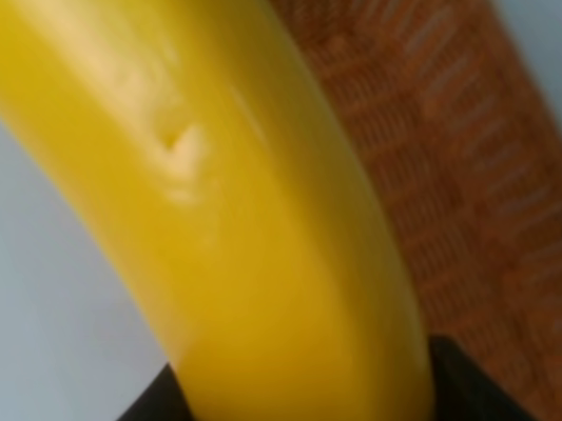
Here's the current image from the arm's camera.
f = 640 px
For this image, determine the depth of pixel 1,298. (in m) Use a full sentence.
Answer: The distance from the camera to pixel 1,298 is 0.291 m.
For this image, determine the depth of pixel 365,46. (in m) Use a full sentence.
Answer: The distance from the camera to pixel 365,46 is 0.332 m.
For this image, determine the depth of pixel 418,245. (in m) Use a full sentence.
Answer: The distance from the camera to pixel 418,245 is 0.315 m.
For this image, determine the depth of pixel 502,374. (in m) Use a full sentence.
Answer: The distance from the camera to pixel 502,374 is 0.313 m.
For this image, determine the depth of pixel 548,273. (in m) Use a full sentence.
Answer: The distance from the camera to pixel 548,273 is 0.307 m.
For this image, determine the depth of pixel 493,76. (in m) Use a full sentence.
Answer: The distance from the camera to pixel 493,76 is 0.300 m.
